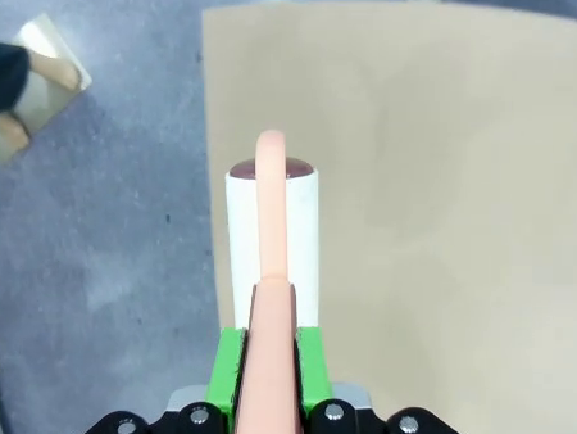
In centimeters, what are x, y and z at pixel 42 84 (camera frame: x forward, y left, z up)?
(116.5, 69.5, 38.5)

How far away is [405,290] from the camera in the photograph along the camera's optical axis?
369mm

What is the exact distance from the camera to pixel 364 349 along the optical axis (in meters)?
0.371

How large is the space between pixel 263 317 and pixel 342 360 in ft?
0.783

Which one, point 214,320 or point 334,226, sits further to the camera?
point 214,320

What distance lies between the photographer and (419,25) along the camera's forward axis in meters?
0.353

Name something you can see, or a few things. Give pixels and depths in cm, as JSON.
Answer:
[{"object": "roller", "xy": [271, 218], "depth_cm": 18.1}]

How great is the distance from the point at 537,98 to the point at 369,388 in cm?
29.2

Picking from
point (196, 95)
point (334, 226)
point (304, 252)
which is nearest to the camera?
point (304, 252)

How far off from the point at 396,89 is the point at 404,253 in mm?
131

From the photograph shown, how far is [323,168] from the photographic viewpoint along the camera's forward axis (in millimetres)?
358

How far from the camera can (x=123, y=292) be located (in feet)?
4.010

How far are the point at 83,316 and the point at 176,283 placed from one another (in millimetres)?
299

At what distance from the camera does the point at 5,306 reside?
1208mm

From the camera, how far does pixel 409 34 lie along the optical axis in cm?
35.4

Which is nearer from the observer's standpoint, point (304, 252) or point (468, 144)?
point (304, 252)

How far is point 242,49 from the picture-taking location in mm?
349

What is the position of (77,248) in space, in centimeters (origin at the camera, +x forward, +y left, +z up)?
(120.7, 58.8, -8.5)
